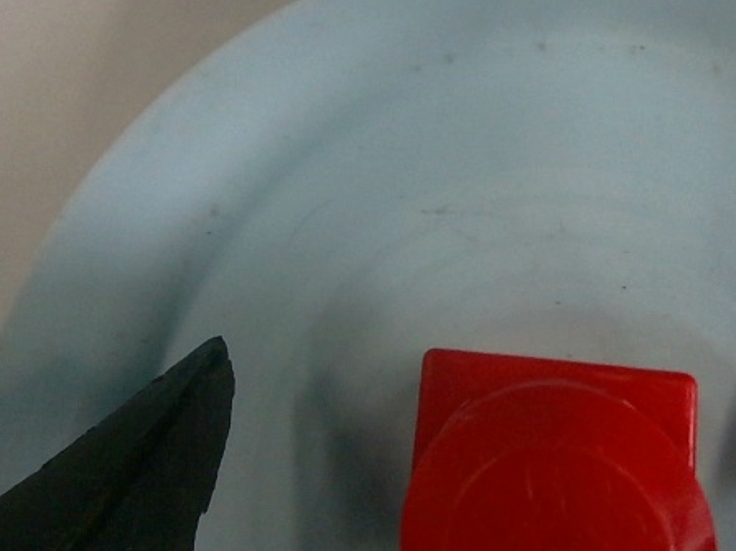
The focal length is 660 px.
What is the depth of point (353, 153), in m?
0.117
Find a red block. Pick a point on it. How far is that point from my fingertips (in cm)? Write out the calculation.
Where the fingertips would meet: at (508, 362), depth ≈ 10.1 cm
Red block: at (558, 481), depth ≈ 6.9 cm
Ahead = object depth - fingertip depth = 6.9 - 10.1 = -3.2 cm
Right of the fingertips ≈ 0.2 cm
Down from the fingertips ≈ 0.5 cm
Distance = √(ahead² + right² + down²) = √((-3.2)² + 0.2² + 0.5²) = 3.2 cm
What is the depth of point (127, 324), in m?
0.110
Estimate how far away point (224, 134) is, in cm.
11.4
